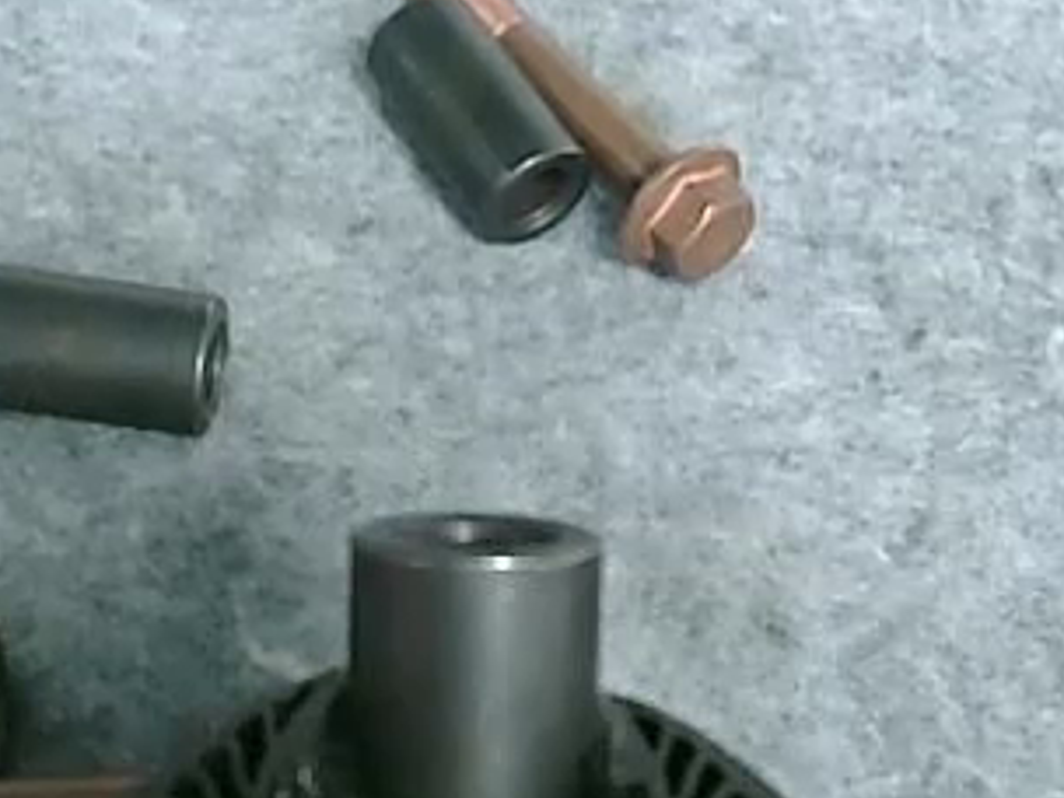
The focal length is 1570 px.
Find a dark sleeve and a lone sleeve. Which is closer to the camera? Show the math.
Dark sleeve: at (474, 747), depth ≈ 11.3 cm
Lone sleeve: at (78, 344), depth ≈ 18.3 cm
Comparison: 11.3 < 18.3
Closer to the camera: dark sleeve
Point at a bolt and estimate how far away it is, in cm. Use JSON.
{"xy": [568, 110], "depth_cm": 21.9}
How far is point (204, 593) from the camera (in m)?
0.182
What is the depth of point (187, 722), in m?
0.173
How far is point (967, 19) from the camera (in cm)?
25.6
